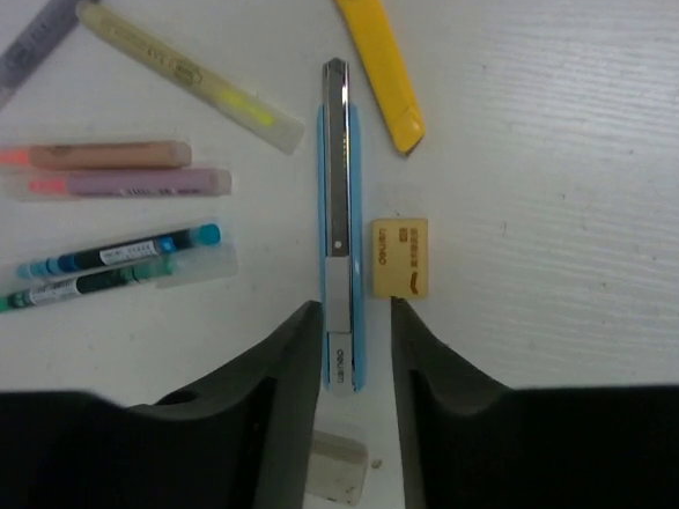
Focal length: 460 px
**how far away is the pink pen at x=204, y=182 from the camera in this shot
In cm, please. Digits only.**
19.9

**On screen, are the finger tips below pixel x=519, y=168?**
yes

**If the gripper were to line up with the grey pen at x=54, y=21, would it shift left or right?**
left

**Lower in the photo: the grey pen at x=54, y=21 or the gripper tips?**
the gripper tips

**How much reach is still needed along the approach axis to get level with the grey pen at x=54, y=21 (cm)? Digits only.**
13.4

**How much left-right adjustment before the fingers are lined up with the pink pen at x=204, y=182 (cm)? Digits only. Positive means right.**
-6.8

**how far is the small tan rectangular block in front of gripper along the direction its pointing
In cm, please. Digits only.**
3.9

